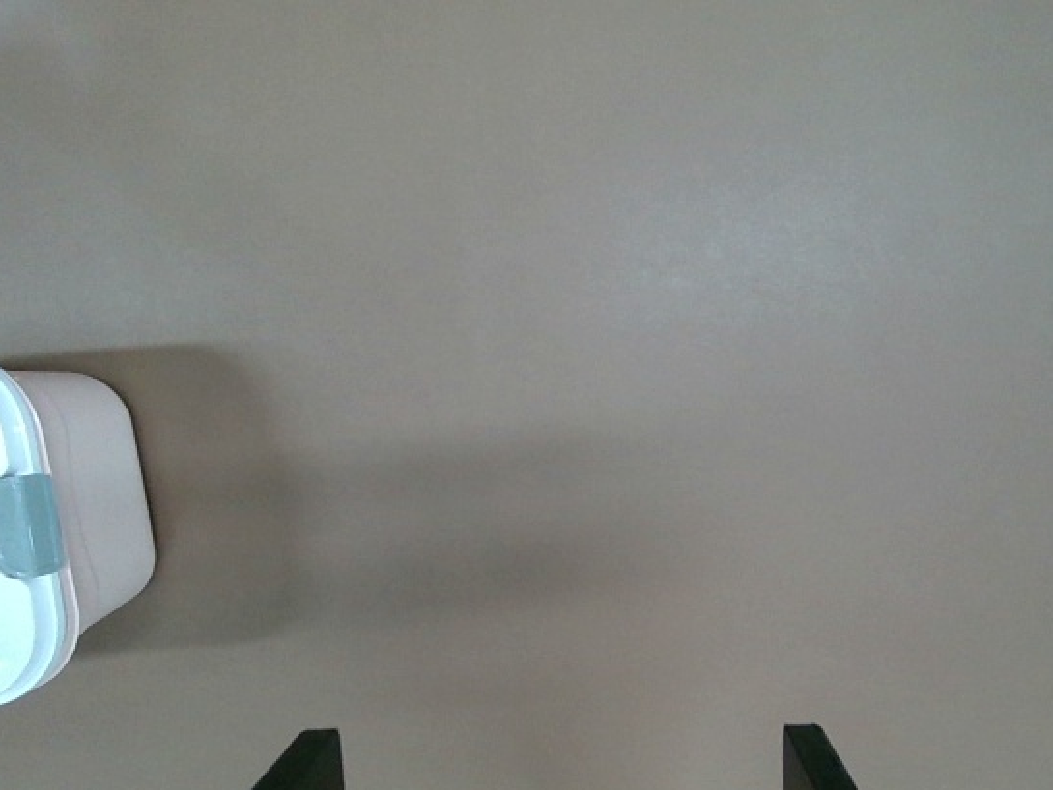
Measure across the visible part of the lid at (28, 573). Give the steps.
True span ≈ 20.0 cm
Edges: (28, 400), (28, 690)
Span in the image = 690 - 400 = 290 px
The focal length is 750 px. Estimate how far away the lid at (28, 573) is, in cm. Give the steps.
Distance from the camera = focal length * true span / span in the image = 750 * 20.0 / 290 = 51.7 cm
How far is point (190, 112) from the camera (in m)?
0.577
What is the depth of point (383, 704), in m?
0.664
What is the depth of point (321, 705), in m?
0.666
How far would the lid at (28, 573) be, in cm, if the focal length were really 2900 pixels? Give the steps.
Distance from the camera = focal length * true span / span in the image = 2900 * 20.0 / 290 = 200.0 cm
